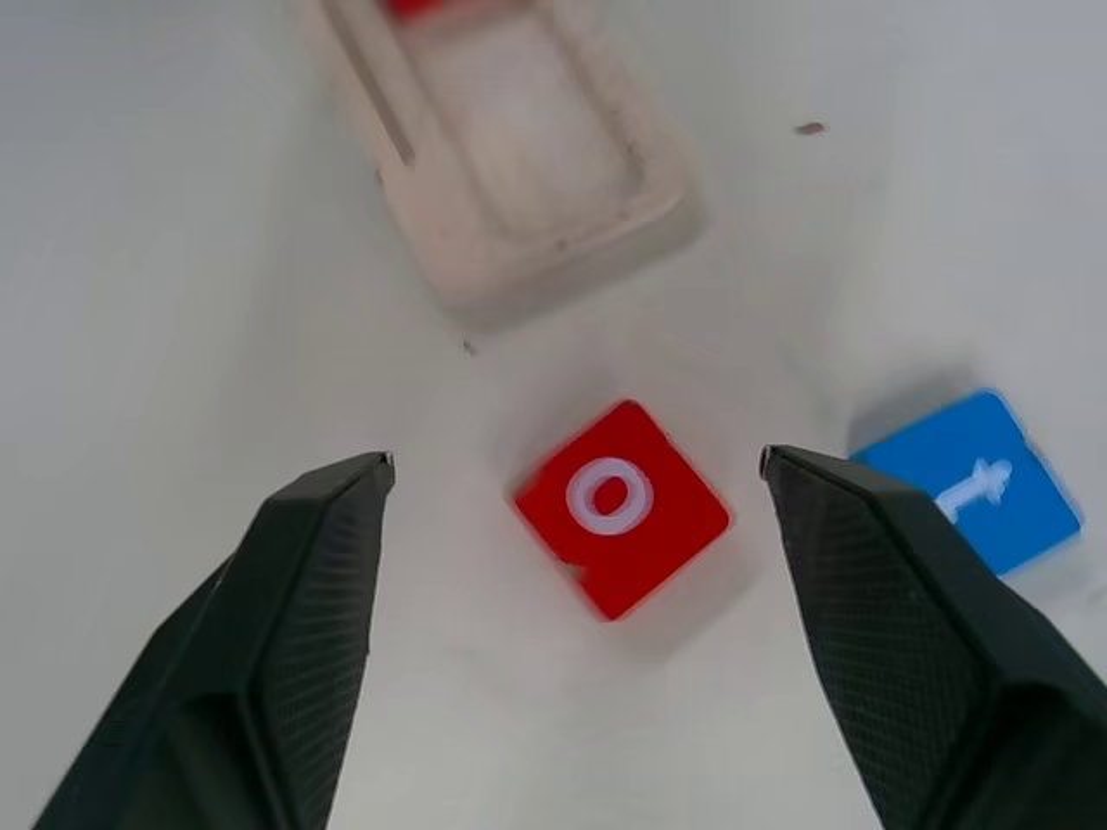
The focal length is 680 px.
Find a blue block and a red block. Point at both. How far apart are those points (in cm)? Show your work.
Blue block: at (966, 453), depth ≈ 14.5 cm
Red block: at (616, 502), depth ≈ 14.5 cm
Offset in the image plane ≈ 7.6 cm
Depth offset = 14.5 − 14.5 = 0.0 cm
Distance = √(offset in the image plane² + depth offset²) = √(7.6² + 0.0²) = 7.6 cm
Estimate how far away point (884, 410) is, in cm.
16.2
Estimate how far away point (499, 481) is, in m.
0.161
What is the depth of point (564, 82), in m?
0.183
